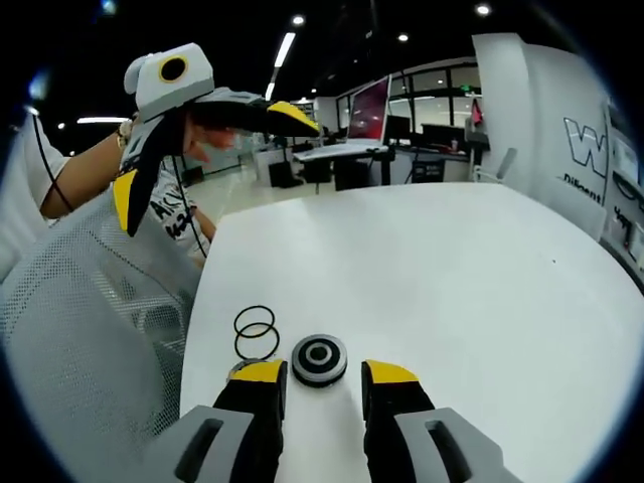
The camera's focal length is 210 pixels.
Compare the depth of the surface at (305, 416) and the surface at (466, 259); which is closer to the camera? the surface at (305, 416)
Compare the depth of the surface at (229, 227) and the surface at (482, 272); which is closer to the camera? the surface at (482, 272)
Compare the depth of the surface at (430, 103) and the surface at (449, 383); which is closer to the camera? the surface at (449, 383)
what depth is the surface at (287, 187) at 312.2 cm
